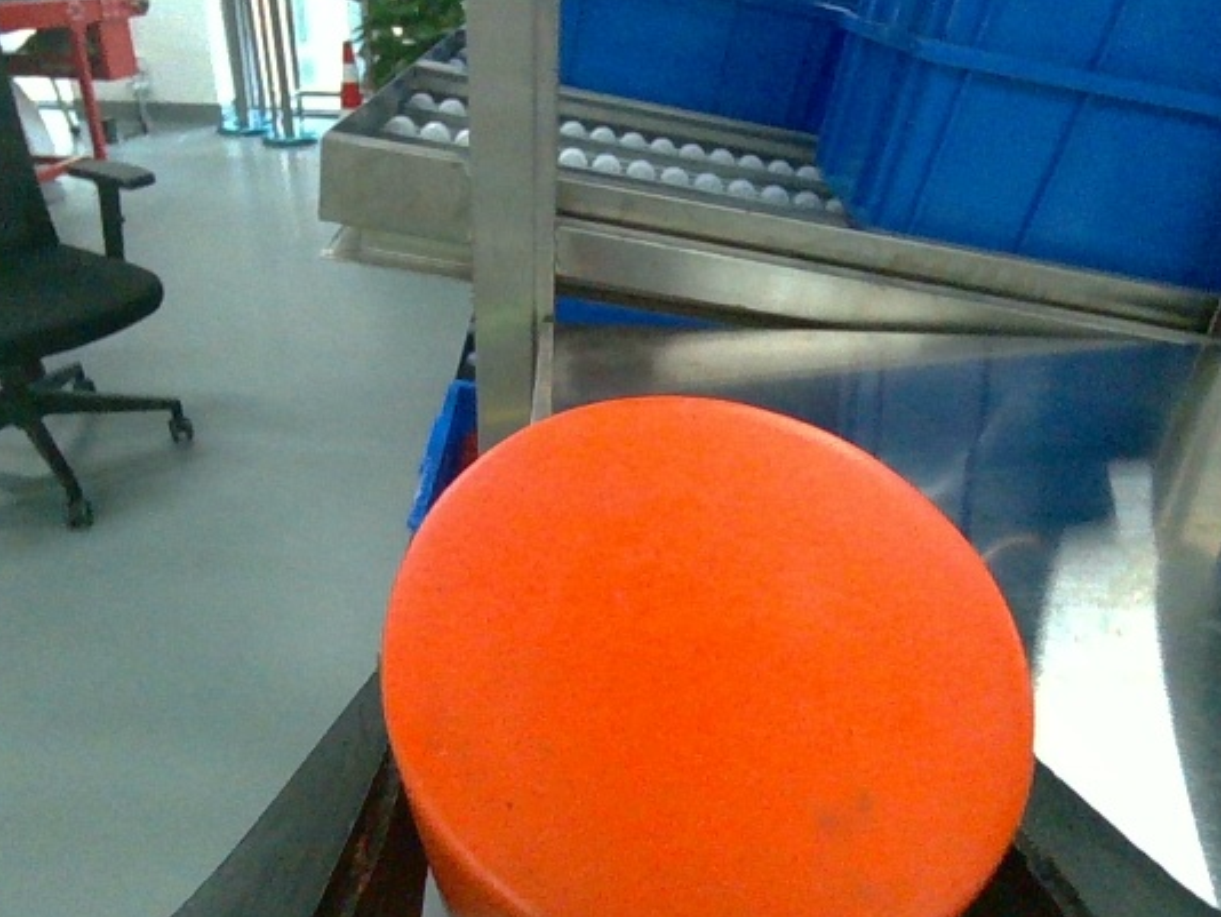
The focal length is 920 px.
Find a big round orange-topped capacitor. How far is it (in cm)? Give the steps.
Position in the image: (712, 703)
Edges: (385, 698), (1030, 698)
Span in pixels = 1030 - 385 = 645 px
Physical span: about 4.5 cm
Distance from the camera = focal length * physical span / span in pixels = 920 * 4.5 / 645 = 6.4 cm
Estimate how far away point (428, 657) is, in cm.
6.5
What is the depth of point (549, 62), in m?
0.66
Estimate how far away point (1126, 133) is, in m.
0.76
